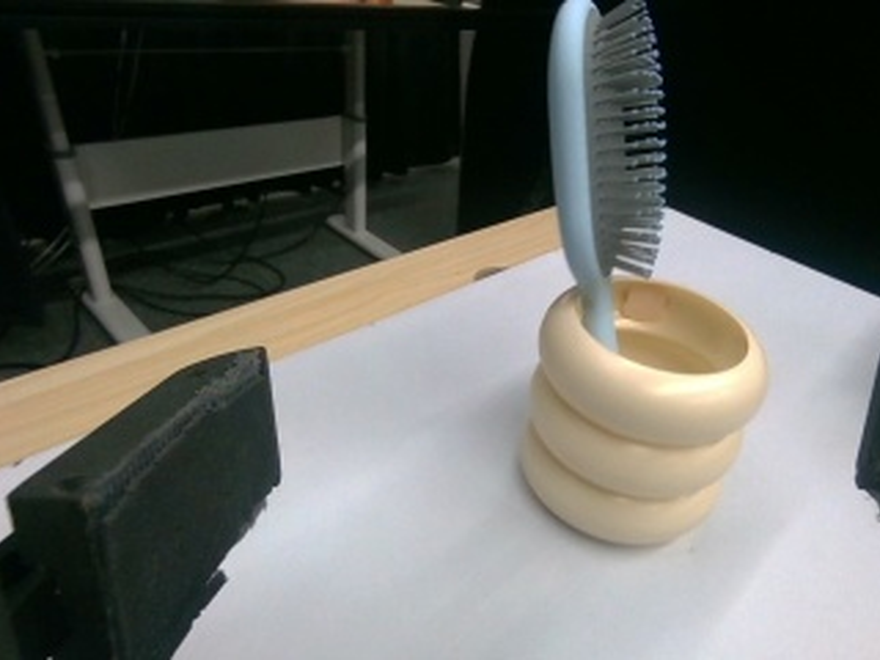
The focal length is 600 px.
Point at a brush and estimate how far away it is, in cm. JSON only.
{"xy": [606, 94], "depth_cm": 22.1}
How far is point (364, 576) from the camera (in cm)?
25.6
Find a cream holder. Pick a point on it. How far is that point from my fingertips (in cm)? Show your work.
Where the fingertips would meet: pixel (565, 369), depth ≈ 11.4 cm
Cream holder: pixel (642, 411), depth ≈ 23.6 cm
Ahead = object depth - fingertip depth = 23.6 - 11.4 = 12.2 cm
Right of the fingertips ≈ 4.1 cm
Down from the fingertips ≈ 2.5 cm
Distance = √(ahead² + right² + down²) = √(12.2² + 4.1² + 2.5²) = 13.1 cm
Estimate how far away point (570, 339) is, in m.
0.252
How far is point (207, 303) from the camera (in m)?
1.528
